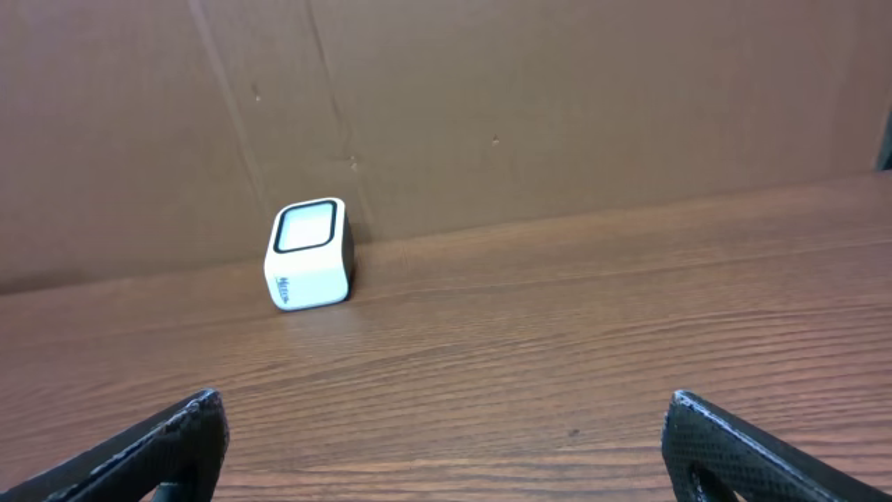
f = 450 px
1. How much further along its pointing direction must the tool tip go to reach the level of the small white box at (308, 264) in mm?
368 millimeters
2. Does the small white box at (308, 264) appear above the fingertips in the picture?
yes
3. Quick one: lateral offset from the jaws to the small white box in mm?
left 148 millimeters
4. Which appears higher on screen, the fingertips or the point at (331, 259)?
the point at (331, 259)
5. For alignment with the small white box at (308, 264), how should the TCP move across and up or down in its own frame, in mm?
left 148 millimeters / down 148 millimeters
